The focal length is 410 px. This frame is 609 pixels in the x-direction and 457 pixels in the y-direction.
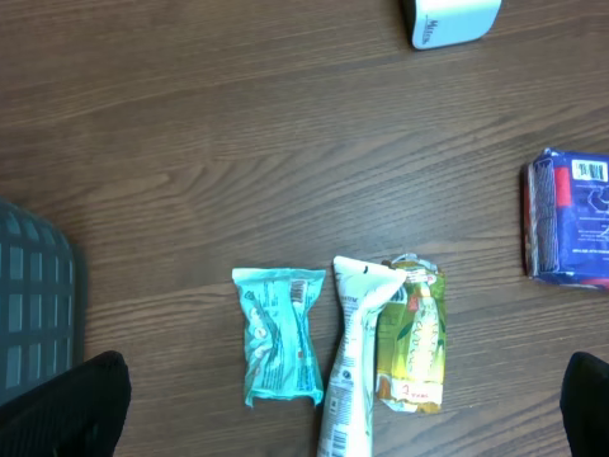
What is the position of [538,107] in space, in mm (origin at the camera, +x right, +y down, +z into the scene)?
(255, -132, 428)

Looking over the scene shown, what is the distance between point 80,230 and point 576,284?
49.2 cm

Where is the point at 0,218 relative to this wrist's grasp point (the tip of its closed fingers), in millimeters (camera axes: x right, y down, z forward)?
(-217, -41, 207)

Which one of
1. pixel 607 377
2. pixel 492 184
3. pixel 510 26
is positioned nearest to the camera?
pixel 607 377

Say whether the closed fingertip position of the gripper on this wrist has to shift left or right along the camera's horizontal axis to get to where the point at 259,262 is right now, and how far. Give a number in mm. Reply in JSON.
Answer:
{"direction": "left", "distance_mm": 51}

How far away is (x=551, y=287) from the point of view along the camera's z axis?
39.5cm

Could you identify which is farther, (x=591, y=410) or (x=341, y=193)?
(x=341, y=193)

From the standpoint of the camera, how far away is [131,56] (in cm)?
46.9

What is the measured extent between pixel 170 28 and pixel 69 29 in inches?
4.47

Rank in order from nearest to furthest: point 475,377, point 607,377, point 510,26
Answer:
point 607,377
point 475,377
point 510,26

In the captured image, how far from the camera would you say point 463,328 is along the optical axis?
15.53 inches

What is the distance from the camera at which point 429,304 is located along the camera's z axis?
35.6 centimetres

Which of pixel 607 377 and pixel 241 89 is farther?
pixel 241 89

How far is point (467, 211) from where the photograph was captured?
0.414m

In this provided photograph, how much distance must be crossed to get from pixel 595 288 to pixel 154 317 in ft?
1.452

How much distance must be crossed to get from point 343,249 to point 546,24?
1.135ft

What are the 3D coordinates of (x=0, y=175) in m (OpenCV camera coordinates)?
(-0.316, -0.055, 0.454)

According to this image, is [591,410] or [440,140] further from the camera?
[440,140]

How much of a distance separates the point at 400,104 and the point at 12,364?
1.325ft

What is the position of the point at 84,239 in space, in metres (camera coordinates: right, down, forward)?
(-0.223, 0.011, 0.436)

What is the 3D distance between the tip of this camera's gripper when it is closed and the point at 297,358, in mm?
286

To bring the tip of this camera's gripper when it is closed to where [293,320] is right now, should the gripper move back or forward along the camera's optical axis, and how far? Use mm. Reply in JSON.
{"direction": "forward", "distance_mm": 279}

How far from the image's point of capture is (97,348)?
0.416 m

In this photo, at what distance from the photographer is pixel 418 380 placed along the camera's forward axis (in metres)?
0.351

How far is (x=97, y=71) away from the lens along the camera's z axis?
468mm

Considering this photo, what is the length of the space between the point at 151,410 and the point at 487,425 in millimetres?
321

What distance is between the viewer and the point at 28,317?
0.316m
